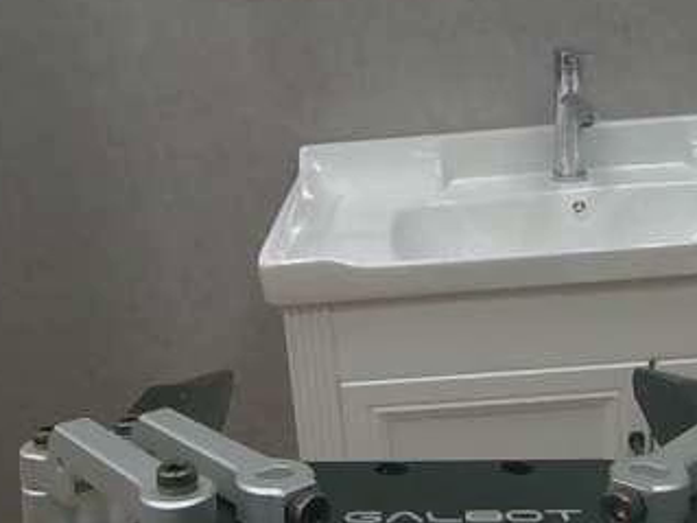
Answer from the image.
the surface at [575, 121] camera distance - 3.9 feet
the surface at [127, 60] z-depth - 4.2 feet
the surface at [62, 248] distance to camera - 4.5 feet
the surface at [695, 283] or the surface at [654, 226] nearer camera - the surface at [695, 283]
